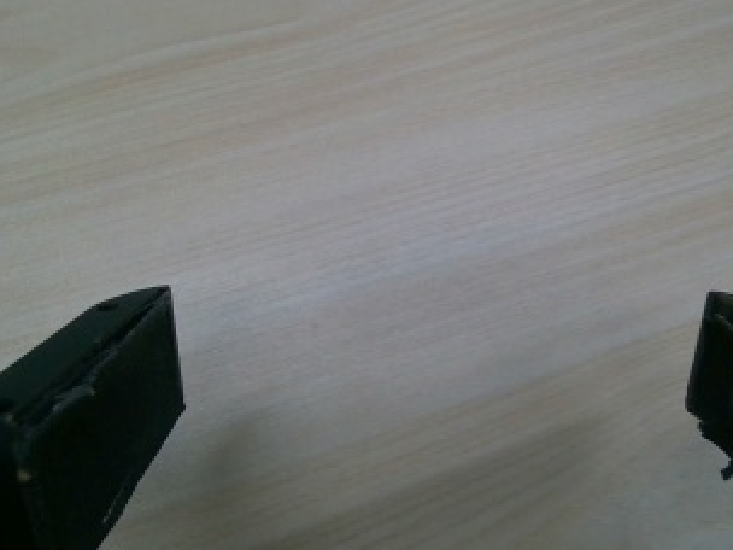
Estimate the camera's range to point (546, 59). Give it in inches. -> 6.2 inches
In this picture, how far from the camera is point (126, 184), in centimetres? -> 14.0 centimetres
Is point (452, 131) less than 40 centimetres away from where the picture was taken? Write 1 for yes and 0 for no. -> 1
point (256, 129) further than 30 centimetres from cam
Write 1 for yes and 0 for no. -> 0
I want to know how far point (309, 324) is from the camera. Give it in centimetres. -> 12.4 centimetres
